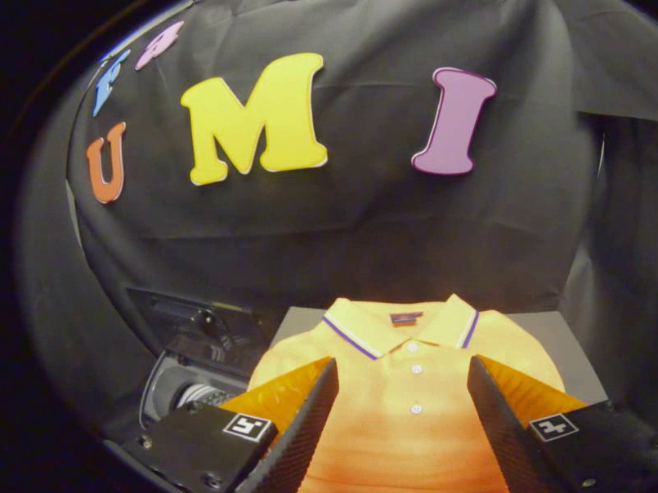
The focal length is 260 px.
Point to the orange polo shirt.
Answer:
[404,435]

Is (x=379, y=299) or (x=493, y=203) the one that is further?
(x=379, y=299)

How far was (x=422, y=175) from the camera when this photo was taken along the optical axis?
534 mm

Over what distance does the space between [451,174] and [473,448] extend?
569 mm

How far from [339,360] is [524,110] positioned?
0.633 metres

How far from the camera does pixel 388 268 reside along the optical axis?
682 mm

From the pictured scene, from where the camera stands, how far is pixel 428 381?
0.176m

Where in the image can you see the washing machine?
(191,370)

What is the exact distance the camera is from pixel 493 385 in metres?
0.088

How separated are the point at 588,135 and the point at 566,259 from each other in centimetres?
34.1

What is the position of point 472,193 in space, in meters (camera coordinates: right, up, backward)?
(0.318, 0.147, -0.527)

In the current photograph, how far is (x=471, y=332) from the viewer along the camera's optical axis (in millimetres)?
215

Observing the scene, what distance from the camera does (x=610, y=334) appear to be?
0.884ft

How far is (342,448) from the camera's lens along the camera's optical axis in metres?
0.133

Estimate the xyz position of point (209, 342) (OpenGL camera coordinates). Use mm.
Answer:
(-240, -194, -428)

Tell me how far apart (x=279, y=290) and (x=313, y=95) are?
603mm

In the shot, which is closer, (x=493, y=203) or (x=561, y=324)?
(x=561, y=324)

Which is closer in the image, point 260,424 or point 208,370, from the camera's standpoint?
point 260,424

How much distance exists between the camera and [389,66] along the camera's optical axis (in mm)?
413
